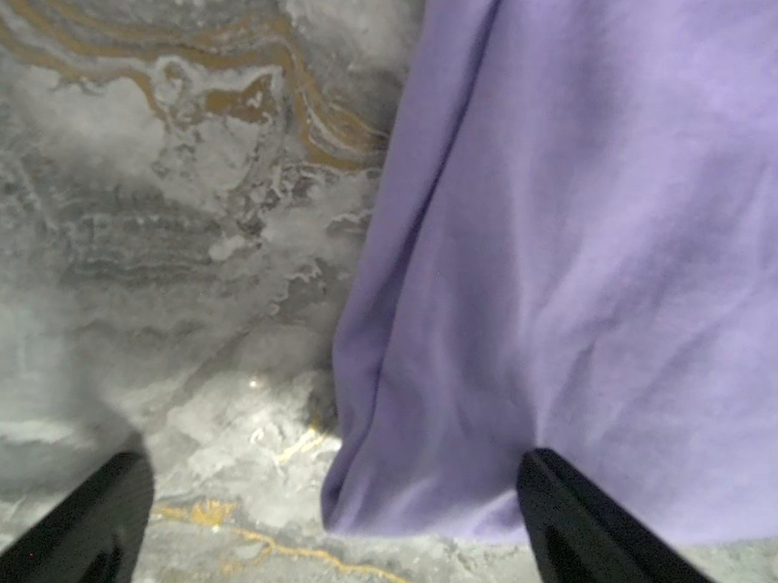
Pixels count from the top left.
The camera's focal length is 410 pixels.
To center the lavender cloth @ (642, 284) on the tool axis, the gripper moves 6.9 cm to the right and 3.9 cm up.
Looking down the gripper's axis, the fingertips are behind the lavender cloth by 1.7 cm.
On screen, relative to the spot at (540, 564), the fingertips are higher.
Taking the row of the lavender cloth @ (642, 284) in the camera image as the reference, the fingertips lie below it.
